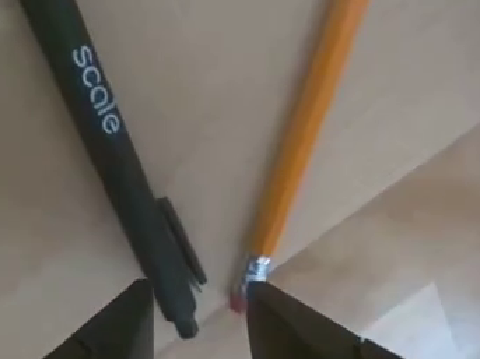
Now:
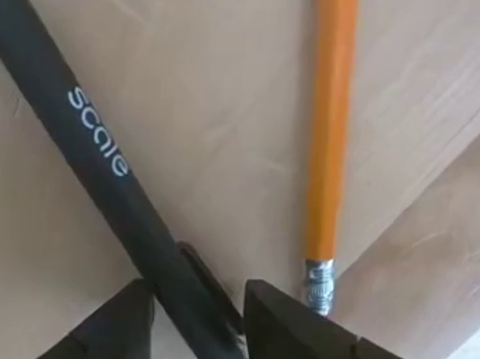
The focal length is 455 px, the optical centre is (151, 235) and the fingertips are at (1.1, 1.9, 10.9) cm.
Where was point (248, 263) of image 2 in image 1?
[203, 244]
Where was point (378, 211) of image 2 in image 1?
[308, 228]
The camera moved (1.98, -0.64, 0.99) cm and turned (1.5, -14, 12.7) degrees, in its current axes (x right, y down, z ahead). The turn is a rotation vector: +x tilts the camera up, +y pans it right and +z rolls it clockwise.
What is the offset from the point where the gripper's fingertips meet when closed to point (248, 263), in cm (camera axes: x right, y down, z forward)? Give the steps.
In image 1: (203, 244)
Lens distortion: small
Without the rotation = (203, 244) rotated by (-1.5, 14, -12.7) degrees = (323, 232)
Parallax in x = 323 − 248 = 75 px
Pixels from centre = 323 − 151 = 172 px
Depth = (focal length × move right − pixels from centre × move ahead) ÷ parallax = (455 × 1.98 − 172 × 0.99) ÷ 75 = (900.9 − 170.28) ÷ 75 = 730.62 ÷ 75 = 9.7 cm
Right of the camera = (x − centre x) × depth ÷ focal length = (248 − 151) × 9.7 ÷ 455 = 2.1 cm
Down from the camera = (y − centre y) × depth ÷ focal length = (263 − 235) × 9.7 ÷ 455 = 0.6 cm
Offset = (right, down, depth) − fingertips = (2.1, 0.6, 9.7) − (1.1, 1.9, 10.9) = (1.0, -1.3, -1.2) cm
Between the fingers? maybe
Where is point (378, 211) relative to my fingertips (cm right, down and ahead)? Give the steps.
In image 1: (308, 228)
Lens distortion: small
Without the rotation = (308, 228) rotated by (-1.5, 14, -12.7) degrees = (441, 188)
Parallax in x = 441 − 378 = 63 px
Pixels from centre = 441 − 151 = 290 px
Depth = (focal length × move right − pixels from centre × move ahead) ÷ parallax = (455 × 1.98 − 290 × 0.99) ÷ 63 = (900.9 − 287.1) ÷ 63 = 613.8 ÷ 63 = 9.7 cm
Right of the camera = (x − centre x) × depth ÷ focal length = (378 − 151) × 9.7 ÷ 455 = 4.8 cm
Down from the camera = (y − centre y) × depth ÷ focal length = (211 − 235) × 9.7 ÷ 455 = -0.5 cm
Offset = (right, down, depth) − fingertips = (4.8, -0.5, 9.7) − (1.1, 1.9, 10.9) = (3.7, -2.4, -1.2) cm
Between the fingers? no
